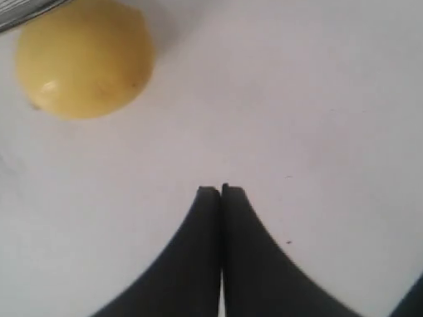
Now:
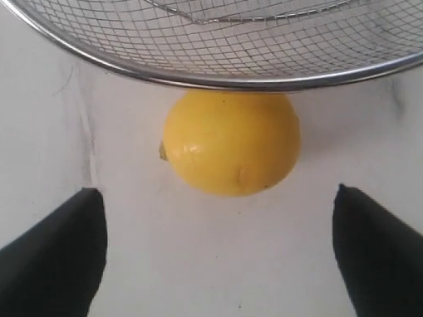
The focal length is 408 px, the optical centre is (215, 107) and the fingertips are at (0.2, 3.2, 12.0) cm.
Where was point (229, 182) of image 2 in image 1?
[98, 98]
